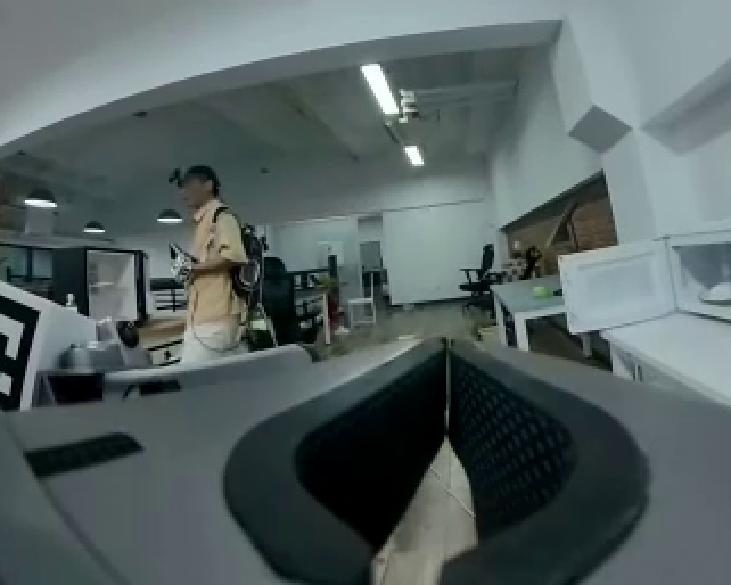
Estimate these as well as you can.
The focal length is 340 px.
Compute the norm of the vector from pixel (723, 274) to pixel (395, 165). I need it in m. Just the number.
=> 4.94
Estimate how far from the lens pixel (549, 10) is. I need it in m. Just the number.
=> 1.11
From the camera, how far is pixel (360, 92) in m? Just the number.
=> 3.90
